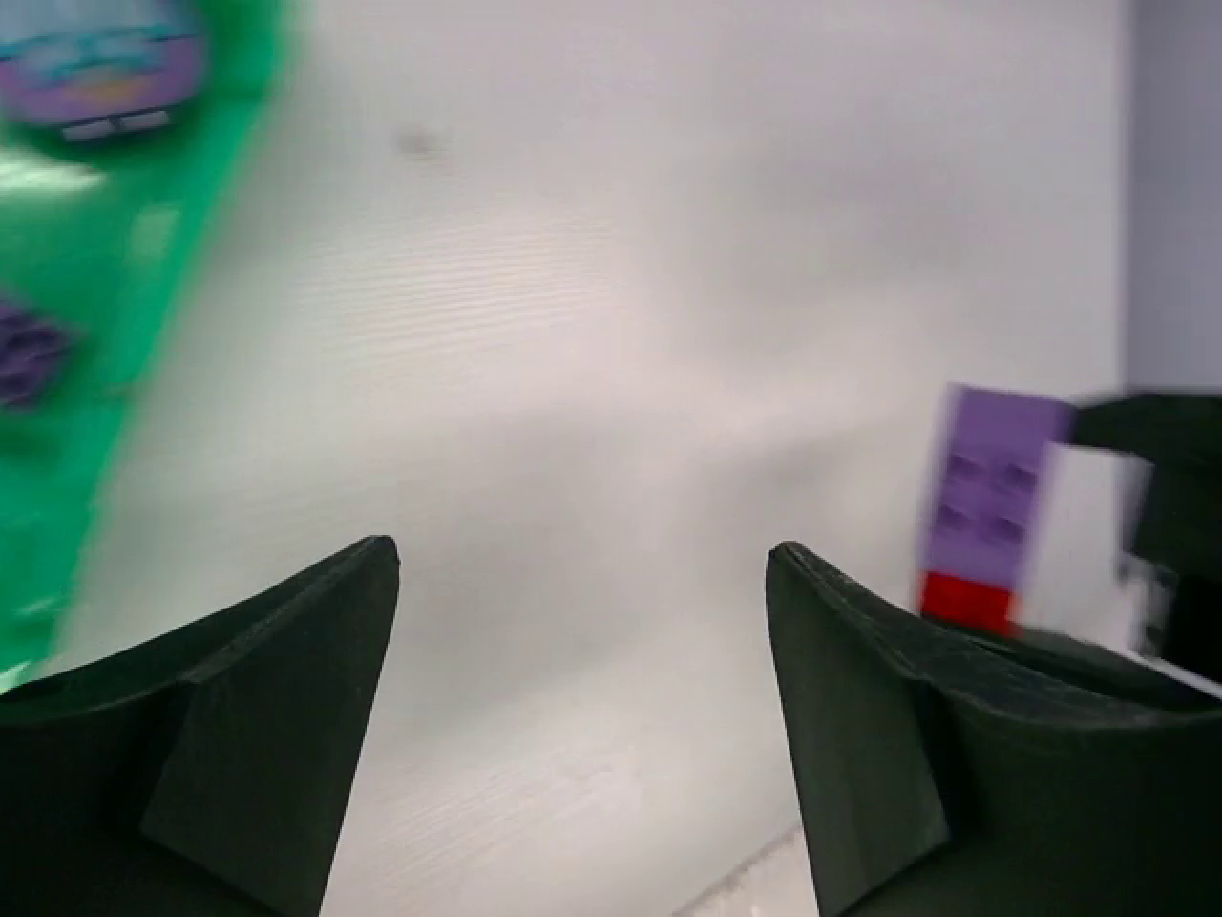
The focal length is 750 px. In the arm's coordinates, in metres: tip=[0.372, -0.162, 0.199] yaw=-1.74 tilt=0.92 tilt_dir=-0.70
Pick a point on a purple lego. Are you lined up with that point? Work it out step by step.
Purple lego: pixel (1003, 430)
Spot straight below the gripper: (339, 463)
Offset right in the picture ≈ 0.153 m
Offset up in the picture ≈ 0.019 m
Picture right, in the arm's axes = (cos(yaw), sin(yaw)) = (cos(-1.74), sin(-1.74)) = (-0.168, -0.986)
Picture up, in the arm's axes = (-sin(yaw), cos(yaw)) = (0.986, -0.168)
Move = offset right · picture right + offset up · picture up = 0.153 · (-0.168, -0.986) + 0.019 · (0.986, -0.168) = (-0.007, -0.154) m
Target = tip + move = (0.372, -0.162) + (-0.007, -0.154) = (0.365, -0.316) m
Length of the move = √((-0.007)² + (-0.154)²) = 0.154 m
Lined up (within 0.02 m)? 0.154 ≥ 0.02, so no
